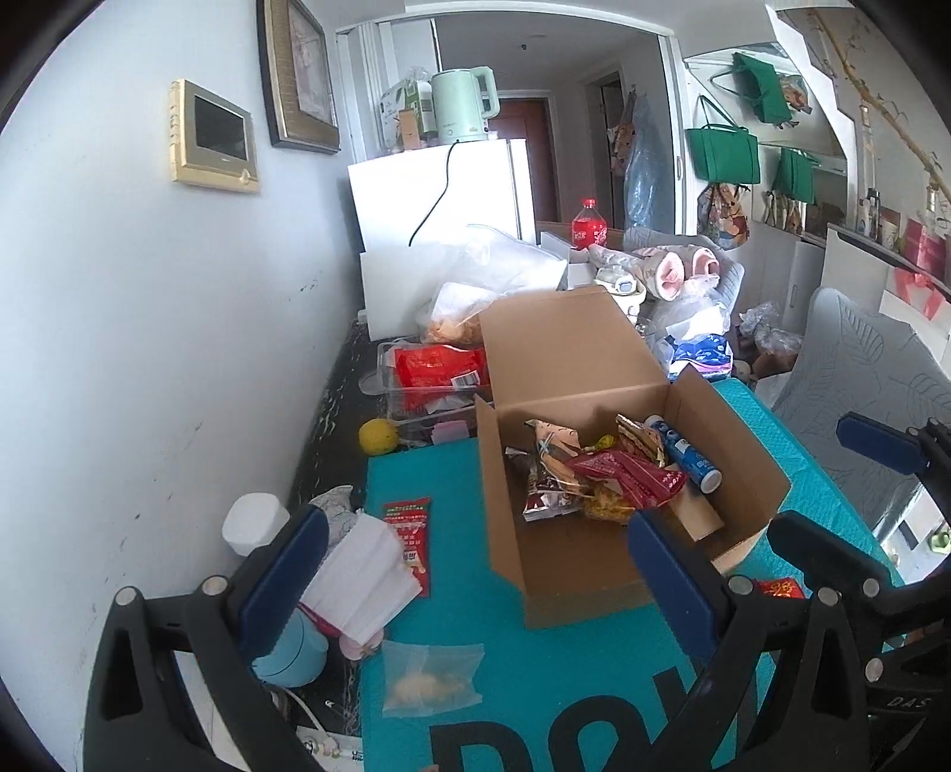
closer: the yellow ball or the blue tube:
blue tube
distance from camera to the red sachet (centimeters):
38.5
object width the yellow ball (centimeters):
5.9
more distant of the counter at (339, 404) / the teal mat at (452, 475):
counter
